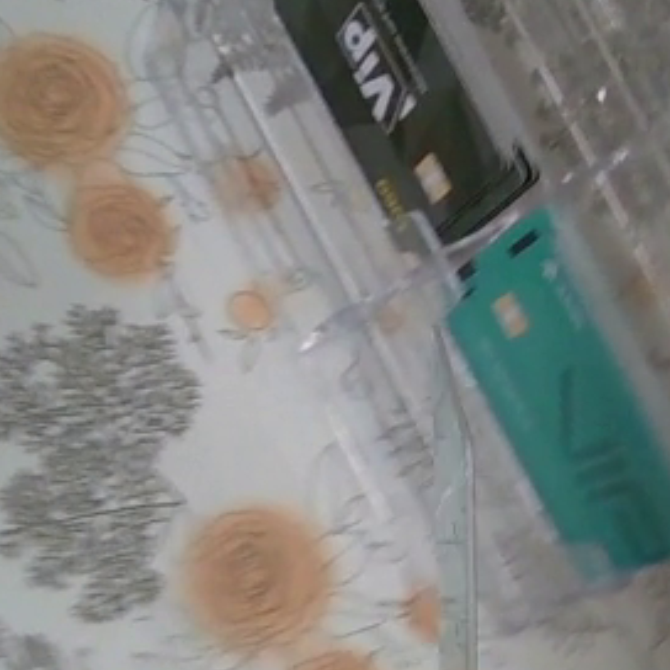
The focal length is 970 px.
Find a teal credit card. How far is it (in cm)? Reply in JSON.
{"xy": [552, 378], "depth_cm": 24.8}
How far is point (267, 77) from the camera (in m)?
0.29
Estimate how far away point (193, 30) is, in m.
0.29
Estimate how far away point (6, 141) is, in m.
0.27
